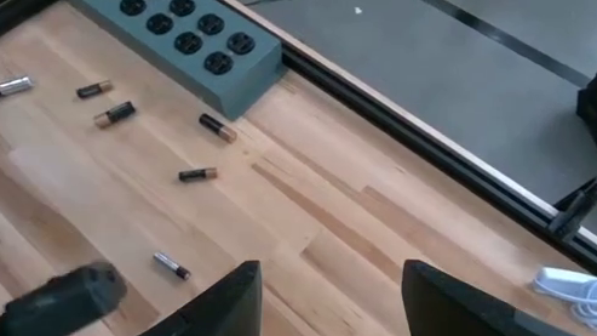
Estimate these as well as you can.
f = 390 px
1. Left of the end effector or right of it, where's the grey-blue block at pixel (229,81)?
Left, that's it.
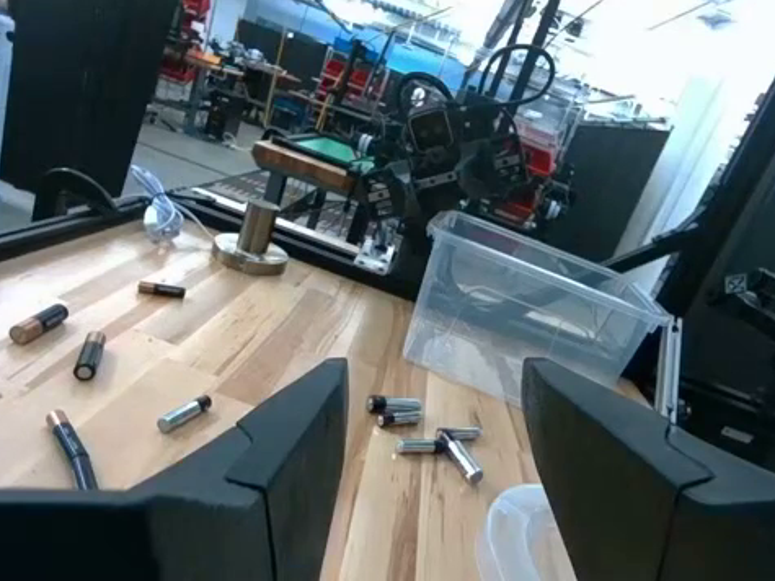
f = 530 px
2. Left of the end effector or right of it, where's the copper-banded battery at pixel (26,330)?
Left, that's it.
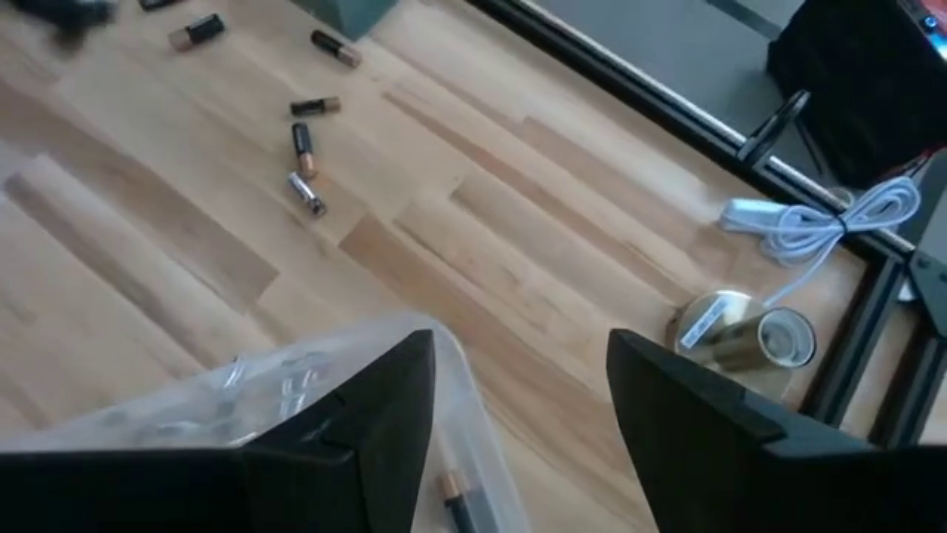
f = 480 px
3. Left of the end effector or right of it, where's the copper-banded battery at pixel (327,43)?
Left, that's it.
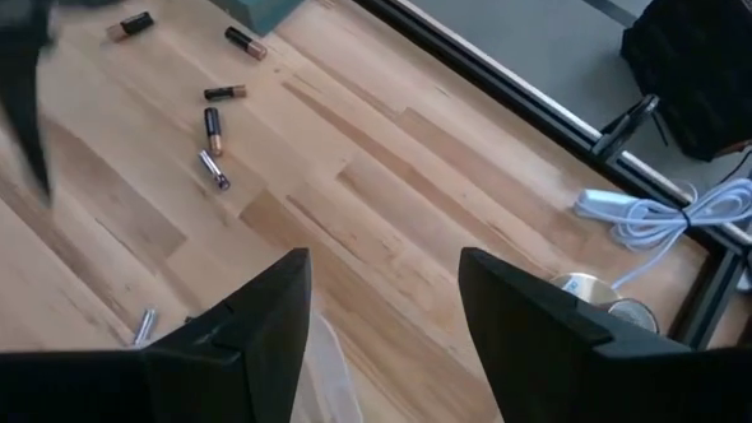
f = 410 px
4. Left of the end effector or right of it, where's the grey-blue block?
Left, that's it.
